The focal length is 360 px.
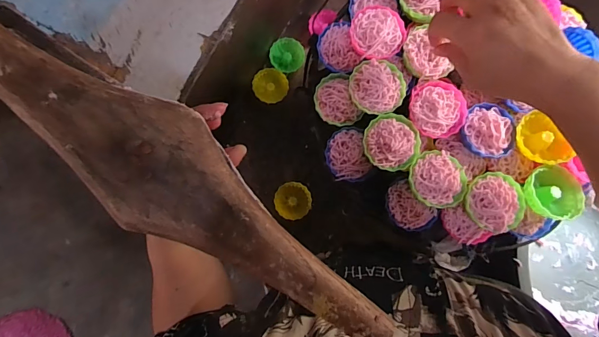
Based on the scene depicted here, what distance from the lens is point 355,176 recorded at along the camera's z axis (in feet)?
1.299

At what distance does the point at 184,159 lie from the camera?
181 millimetres

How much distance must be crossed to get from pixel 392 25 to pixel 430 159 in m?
0.152

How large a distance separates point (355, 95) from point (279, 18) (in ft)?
0.978

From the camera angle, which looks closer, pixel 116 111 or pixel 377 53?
pixel 116 111

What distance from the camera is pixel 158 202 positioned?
0.587ft

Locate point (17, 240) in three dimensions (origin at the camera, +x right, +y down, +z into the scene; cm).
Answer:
(-102.9, 26.4, 129.6)

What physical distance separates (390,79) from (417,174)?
0.350 feet

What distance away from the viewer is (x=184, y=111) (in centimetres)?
18.9

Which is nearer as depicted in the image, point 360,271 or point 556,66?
point 556,66

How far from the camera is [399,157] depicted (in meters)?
0.376

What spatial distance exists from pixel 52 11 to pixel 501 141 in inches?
20.11

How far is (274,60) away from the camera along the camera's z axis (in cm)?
63.7

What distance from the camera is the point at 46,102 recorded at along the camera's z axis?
0.173 meters

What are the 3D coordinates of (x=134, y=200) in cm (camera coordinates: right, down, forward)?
(-8.4, 1.6, 18.0)

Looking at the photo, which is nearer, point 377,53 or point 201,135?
point 201,135

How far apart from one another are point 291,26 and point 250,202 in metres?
0.547

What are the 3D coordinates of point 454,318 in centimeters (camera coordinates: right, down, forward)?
(13.3, 12.9, 30.6)

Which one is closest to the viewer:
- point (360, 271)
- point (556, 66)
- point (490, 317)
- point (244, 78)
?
point (556, 66)

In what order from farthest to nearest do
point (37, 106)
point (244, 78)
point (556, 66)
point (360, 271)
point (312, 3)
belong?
point (312, 3), point (244, 78), point (360, 271), point (556, 66), point (37, 106)

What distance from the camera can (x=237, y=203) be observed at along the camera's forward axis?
7.32 inches

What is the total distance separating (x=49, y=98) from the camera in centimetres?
17.3
